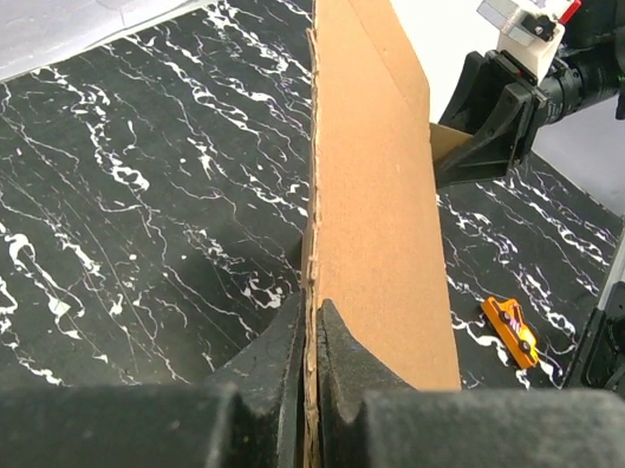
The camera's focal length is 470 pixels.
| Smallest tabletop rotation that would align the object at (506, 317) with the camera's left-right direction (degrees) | 58 deg |
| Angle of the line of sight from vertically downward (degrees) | 37 deg |
